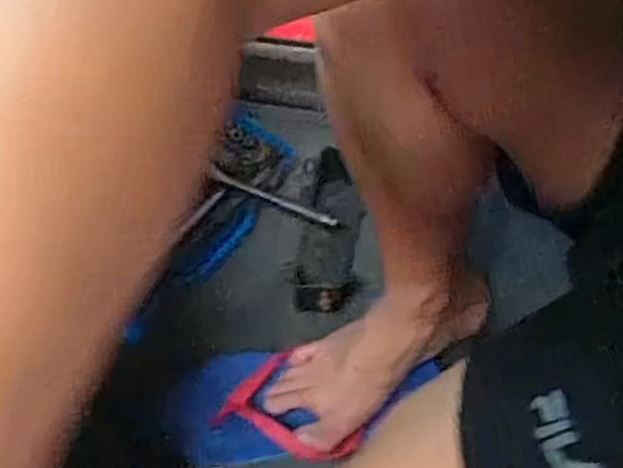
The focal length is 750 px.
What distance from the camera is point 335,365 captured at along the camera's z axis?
0.774 m

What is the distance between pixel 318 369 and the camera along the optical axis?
0.779 metres

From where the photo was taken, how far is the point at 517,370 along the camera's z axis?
618 mm

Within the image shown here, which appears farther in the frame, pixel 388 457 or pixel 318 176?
pixel 318 176

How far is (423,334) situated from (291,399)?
0.515ft

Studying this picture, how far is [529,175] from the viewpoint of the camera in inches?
21.54

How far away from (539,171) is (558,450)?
0.197 meters

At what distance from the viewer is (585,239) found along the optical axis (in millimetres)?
576

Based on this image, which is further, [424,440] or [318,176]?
[318,176]

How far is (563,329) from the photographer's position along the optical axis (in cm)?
60.9

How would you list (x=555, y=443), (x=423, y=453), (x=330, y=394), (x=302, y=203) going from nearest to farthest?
(x=555, y=443) < (x=423, y=453) < (x=330, y=394) < (x=302, y=203)

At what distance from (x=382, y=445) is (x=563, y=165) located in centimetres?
27.6

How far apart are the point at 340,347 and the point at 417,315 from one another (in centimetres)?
11.7

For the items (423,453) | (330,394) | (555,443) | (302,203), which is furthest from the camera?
(302,203)

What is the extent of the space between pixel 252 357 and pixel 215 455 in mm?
109

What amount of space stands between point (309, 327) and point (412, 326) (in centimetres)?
19.3

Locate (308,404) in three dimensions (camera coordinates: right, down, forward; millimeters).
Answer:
(-3, 173, 763)

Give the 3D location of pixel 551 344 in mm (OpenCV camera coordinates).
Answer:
(197, 91, 611)

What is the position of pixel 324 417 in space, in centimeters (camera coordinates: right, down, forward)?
(1.3, 18.4, 75.2)

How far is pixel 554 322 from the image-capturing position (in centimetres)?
61.4

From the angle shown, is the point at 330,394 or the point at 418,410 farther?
the point at 330,394

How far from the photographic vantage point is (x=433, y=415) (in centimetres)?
62.4

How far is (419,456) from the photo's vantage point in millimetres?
620
